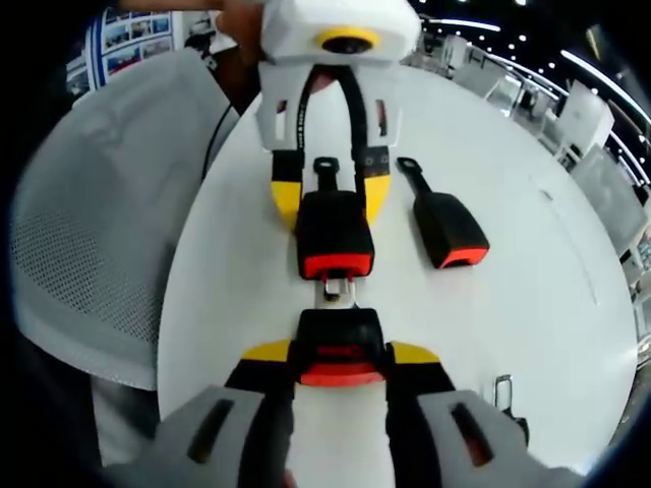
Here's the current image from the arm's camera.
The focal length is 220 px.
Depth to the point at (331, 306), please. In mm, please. 143
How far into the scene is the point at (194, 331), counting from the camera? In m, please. 0.123
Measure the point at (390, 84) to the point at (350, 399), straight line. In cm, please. 20.5
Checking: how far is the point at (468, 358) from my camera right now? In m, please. 0.122
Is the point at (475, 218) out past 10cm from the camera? yes
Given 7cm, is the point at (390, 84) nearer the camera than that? no
